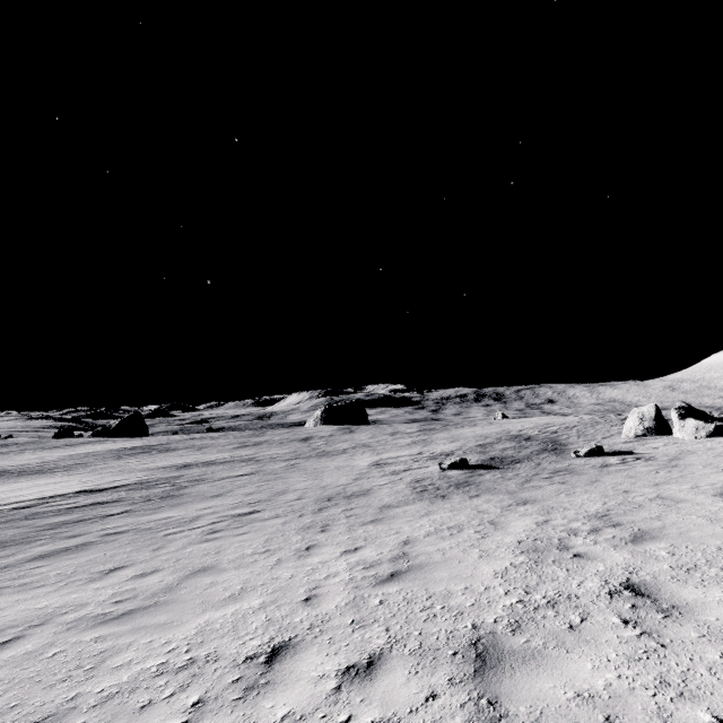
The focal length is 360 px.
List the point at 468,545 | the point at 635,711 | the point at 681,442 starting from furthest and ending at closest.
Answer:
the point at 681,442 > the point at 468,545 > the point at 635,711

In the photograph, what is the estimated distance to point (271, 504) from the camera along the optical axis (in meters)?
13.4

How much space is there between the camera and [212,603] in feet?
18.2

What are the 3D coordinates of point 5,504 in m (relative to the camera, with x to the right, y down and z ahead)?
(-17.24, 6.91, 17.48)

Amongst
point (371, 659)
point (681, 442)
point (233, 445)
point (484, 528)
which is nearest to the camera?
point (371, 659)

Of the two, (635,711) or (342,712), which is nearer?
(635,711)

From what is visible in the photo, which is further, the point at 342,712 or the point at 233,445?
the point at 233,445

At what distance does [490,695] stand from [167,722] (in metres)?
2.71

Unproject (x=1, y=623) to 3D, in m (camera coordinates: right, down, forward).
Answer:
(-5.57, 4.05, 5.60)

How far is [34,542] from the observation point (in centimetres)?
1056

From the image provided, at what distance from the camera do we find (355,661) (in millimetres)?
3568

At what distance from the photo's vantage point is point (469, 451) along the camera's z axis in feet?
83.6

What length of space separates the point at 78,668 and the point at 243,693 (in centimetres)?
239

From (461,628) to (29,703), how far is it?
14.5ft

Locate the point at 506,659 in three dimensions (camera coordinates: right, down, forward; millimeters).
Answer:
(1317, 2700, 3279)

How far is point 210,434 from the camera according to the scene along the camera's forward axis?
64562 mm

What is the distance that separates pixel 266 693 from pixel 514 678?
2.19 meters

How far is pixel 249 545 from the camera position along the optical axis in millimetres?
8570

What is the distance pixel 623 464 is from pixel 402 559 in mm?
13004

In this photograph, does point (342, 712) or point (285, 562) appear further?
point (285, 562)

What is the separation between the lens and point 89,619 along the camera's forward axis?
213 inches

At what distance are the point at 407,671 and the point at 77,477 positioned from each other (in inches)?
1243

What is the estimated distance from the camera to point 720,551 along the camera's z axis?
193 inches
